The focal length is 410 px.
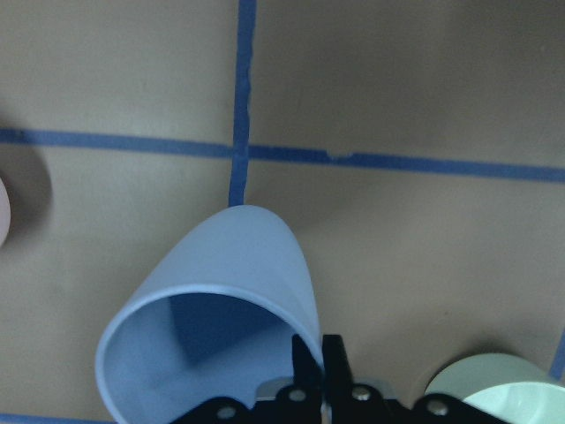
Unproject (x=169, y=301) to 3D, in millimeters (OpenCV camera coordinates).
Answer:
(-58, 44, 200)

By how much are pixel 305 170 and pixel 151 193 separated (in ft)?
0.33

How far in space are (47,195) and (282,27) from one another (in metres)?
0.18

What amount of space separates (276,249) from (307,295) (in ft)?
0.09

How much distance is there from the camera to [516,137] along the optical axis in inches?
9.78

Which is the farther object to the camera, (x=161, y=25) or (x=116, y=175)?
(x=116, y=175)

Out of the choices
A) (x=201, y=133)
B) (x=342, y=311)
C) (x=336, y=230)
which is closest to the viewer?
(x=201, y=133)

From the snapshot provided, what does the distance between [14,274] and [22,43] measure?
15.7 cm

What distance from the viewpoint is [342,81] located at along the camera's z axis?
9.37 inches

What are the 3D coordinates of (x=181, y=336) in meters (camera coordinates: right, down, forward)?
(-0.052, 0.061, 0.198)

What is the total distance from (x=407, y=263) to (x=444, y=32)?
0.477 feet

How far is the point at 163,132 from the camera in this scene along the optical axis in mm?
251

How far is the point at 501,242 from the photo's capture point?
0.901ft

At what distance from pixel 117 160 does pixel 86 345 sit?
153 mm

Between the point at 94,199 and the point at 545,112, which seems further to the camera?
the point at 94,199

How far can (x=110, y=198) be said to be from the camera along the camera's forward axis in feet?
0.88

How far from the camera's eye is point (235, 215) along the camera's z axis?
0.23 meters

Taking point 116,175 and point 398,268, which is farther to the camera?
point 398,268

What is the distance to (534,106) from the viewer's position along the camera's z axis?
0.791 feet

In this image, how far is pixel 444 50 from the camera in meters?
0.23

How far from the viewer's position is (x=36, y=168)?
260 millimetres

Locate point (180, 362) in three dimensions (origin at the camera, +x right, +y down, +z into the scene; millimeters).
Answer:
(-50, 70, 189)

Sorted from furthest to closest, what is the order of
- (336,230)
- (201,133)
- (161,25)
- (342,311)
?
(342,311) → (336,230) → (201,133) → (161,25)
